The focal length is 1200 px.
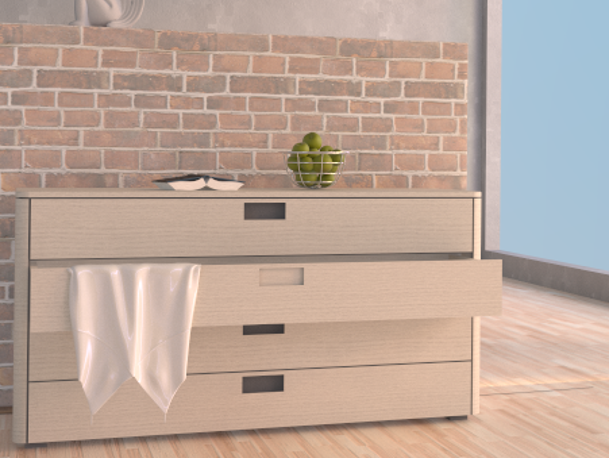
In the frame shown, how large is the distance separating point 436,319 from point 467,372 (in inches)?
6.6

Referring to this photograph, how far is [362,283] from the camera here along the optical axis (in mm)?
2887

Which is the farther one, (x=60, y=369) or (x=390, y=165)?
(x=390, y=165)

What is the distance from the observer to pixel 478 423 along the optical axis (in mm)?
3176

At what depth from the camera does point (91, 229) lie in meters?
2.94

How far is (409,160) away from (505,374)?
82 centimetres

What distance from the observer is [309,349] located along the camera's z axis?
3085mm

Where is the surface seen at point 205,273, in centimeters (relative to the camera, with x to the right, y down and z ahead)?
(-22, 10, 280)

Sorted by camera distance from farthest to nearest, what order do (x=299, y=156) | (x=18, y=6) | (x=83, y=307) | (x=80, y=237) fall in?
(x=18, y=6) → (x=299, y=156) → (x=80, y=237) → (x=83, y=307)

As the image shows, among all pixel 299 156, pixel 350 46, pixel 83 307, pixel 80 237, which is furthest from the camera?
pixel 350 46

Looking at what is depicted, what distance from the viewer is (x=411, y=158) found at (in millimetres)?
3593

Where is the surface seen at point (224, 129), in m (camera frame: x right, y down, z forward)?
(-0.23, -0.29, 3.46)

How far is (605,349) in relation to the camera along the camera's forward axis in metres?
4.40

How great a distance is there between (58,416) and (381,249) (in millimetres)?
884

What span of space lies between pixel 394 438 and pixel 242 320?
520 millimetres

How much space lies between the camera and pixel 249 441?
302 cm

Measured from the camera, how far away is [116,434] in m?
2.99

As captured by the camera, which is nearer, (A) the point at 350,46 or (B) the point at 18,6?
(A) the point at 350,46

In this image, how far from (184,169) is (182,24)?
3.77 metres

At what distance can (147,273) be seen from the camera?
277cm

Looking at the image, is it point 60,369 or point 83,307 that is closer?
point 83,307

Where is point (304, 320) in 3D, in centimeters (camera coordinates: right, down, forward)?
(0, 22, 286)

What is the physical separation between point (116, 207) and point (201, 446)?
612mm
